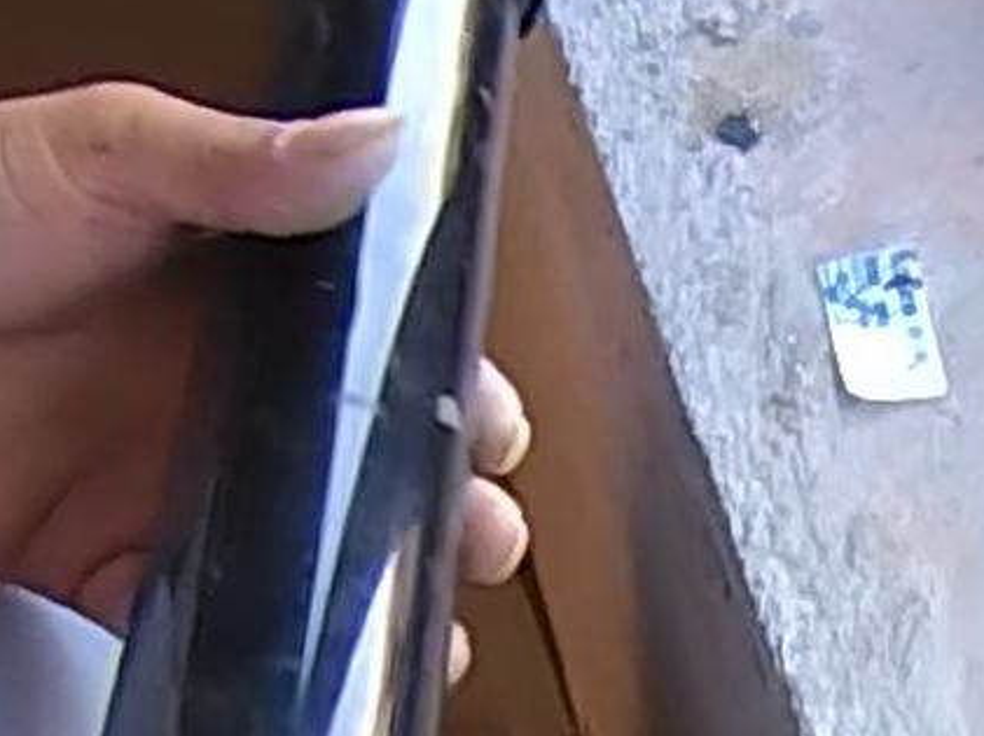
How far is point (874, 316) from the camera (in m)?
0.52
